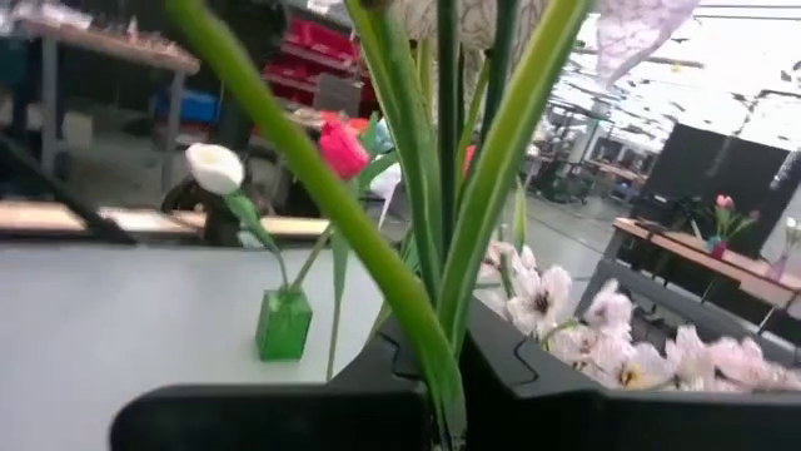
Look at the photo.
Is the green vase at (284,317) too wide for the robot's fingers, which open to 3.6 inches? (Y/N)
N

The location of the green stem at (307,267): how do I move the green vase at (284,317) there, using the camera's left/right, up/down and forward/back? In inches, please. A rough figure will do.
right 1 inch, up 2 inches, forward 1 inch

